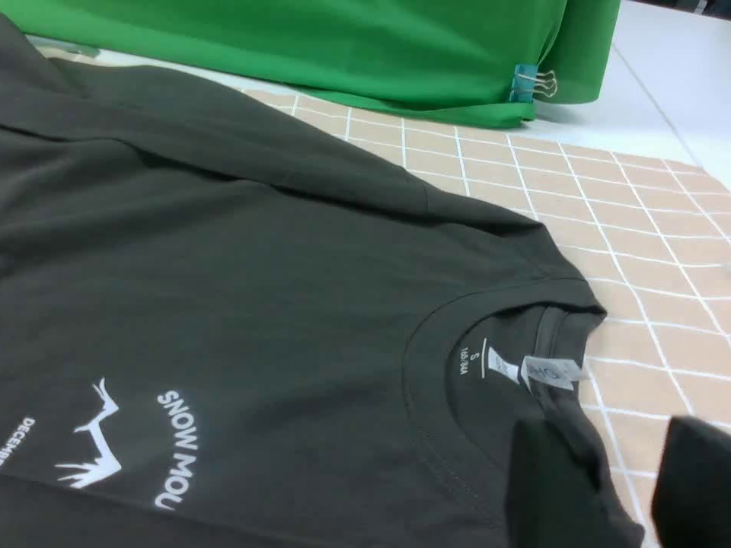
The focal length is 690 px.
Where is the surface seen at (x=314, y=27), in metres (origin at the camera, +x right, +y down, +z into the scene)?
(-0.044, -0.215, 0.608)

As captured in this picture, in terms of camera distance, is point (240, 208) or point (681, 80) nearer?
point (240, 208)

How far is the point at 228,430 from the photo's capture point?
11.83 inches

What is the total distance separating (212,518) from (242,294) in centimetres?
14.3

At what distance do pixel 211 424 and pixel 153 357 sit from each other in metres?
0.051

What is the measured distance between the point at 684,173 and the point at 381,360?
0.400 metres

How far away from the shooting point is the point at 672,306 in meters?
0.442

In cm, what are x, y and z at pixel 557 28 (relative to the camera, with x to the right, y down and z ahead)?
(16.2, -20.7, 59.0)

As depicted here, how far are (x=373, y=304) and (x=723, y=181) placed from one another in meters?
0.400

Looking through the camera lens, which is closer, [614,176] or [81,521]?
[81,521]

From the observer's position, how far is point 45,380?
1.003 feet

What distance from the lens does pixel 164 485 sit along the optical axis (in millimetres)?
273

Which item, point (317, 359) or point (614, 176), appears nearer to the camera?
point (317, 359)

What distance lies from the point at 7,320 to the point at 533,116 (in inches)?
18.27

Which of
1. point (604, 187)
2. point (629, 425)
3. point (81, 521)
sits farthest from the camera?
point (604, 187)

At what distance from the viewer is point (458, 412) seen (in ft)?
1.098

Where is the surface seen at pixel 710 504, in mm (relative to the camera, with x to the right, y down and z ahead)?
(48, 32, 96)

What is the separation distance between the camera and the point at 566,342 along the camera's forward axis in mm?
390

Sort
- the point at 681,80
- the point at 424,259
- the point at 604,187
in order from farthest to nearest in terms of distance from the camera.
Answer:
the point at 681,80 > the point at 604,187 > the point at 424,259

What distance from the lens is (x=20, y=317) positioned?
0.334 metres

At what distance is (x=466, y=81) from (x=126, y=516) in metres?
0.473

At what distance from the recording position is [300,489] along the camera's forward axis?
0.925 feet

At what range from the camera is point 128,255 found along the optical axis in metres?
0.389
